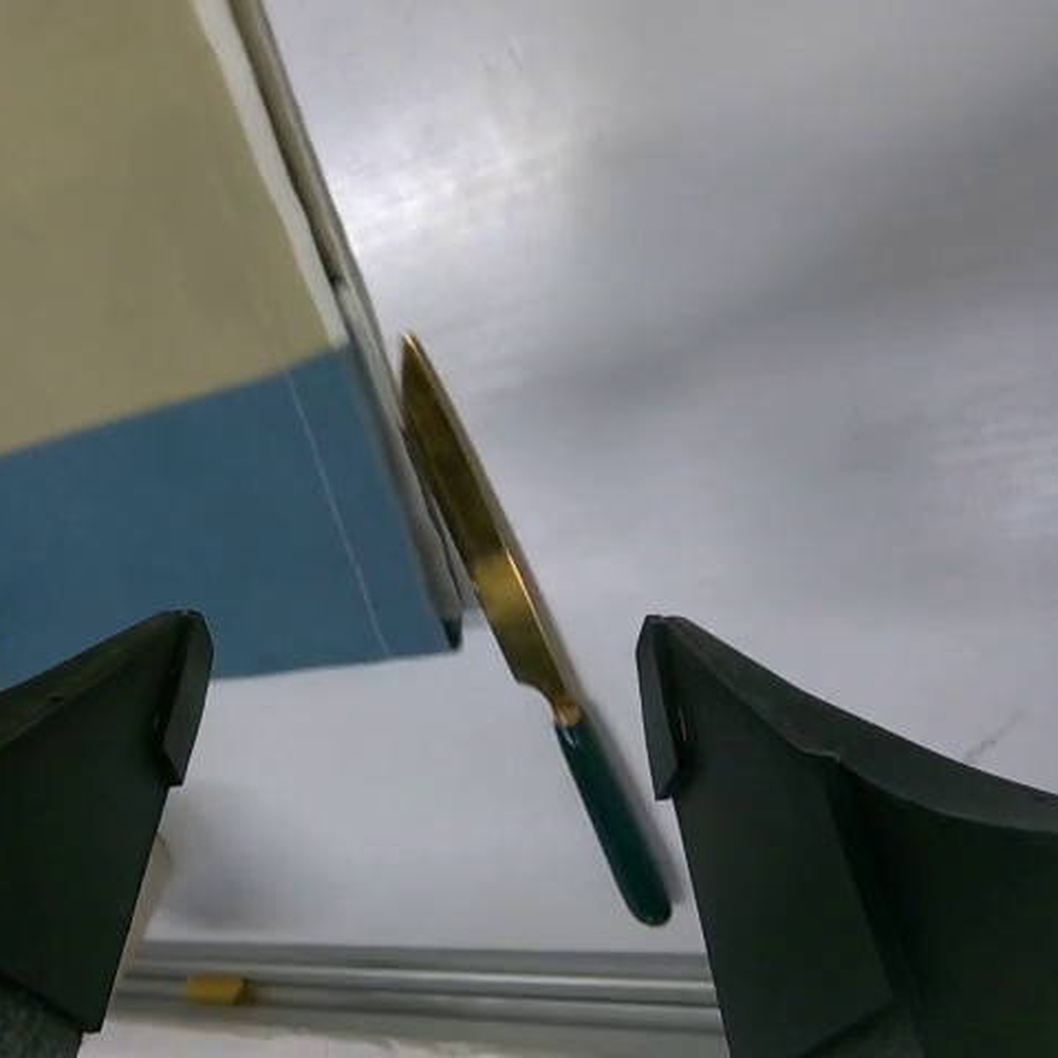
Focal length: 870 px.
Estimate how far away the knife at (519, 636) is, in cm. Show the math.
Physical size ≈ 1.7 cm
Edges: (498, 647), (550, 622)
Apparent size = √((550 − 498)² + (647 − 622)²) = 58 px
Depth = focal length × physical size / apparent size = 870 × 1.7 / 58 = 25.5 cm
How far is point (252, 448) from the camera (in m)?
0.246
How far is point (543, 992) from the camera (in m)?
0.323
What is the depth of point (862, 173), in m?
0.172
